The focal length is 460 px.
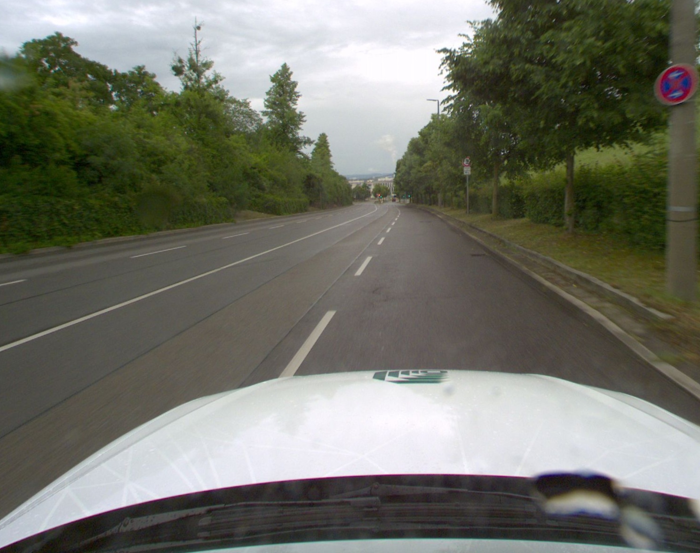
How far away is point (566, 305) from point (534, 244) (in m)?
4.68

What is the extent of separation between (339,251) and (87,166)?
1180cm

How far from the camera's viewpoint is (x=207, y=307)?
6.91 m

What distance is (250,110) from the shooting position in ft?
214

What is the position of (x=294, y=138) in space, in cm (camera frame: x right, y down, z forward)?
(-652, -1640, 5408)

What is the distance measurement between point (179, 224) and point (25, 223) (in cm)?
885

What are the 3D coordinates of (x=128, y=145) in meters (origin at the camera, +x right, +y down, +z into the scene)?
(-8.79, -5.28, 18.91)

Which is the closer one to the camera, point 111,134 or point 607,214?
point 607,214

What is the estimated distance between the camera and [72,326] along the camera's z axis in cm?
622

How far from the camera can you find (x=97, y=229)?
58.7ft

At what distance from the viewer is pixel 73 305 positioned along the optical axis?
732 centimetres

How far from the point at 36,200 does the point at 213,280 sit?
368 inches

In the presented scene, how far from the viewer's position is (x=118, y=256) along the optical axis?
13.5 m

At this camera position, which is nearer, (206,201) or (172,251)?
(172,251)

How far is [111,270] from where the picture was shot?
10884mm

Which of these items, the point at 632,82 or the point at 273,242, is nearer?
the point at 632,82

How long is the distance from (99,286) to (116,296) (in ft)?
4.47

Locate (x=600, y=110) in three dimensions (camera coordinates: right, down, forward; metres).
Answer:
(4.78, -3.07, 7.79)

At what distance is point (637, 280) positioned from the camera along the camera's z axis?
579 centimetres

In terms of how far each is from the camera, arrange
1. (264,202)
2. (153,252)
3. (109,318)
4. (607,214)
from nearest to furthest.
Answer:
(109,318) → (607,214) → (153,252) → (264,202)

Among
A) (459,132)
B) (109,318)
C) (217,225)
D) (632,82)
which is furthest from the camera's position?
(217,225)

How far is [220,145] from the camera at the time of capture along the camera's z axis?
34.0 meters

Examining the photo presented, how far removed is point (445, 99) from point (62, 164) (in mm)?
15521
